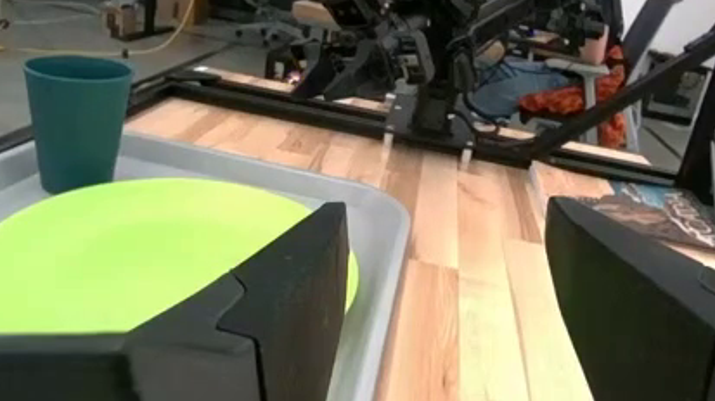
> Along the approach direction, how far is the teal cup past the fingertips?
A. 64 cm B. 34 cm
B
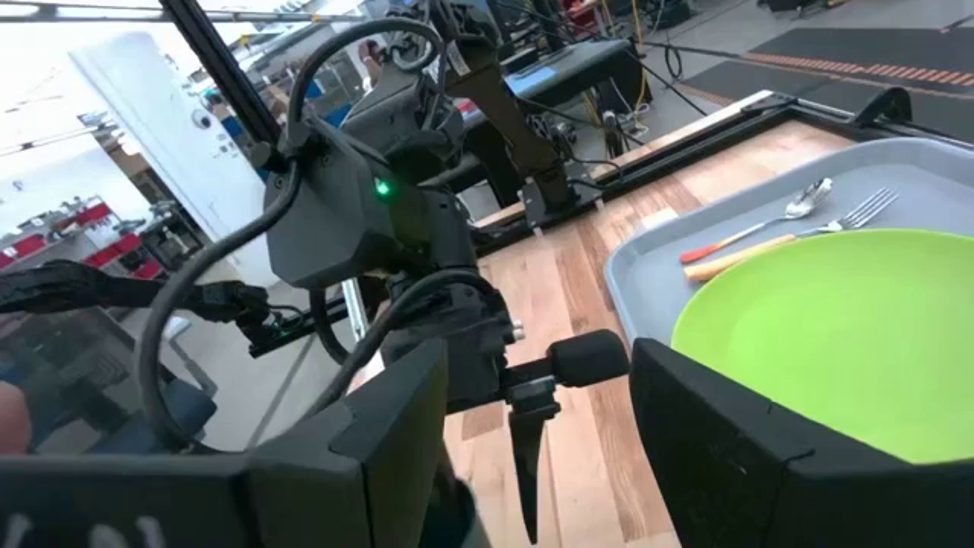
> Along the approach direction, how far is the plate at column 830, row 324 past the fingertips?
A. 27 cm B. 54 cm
A
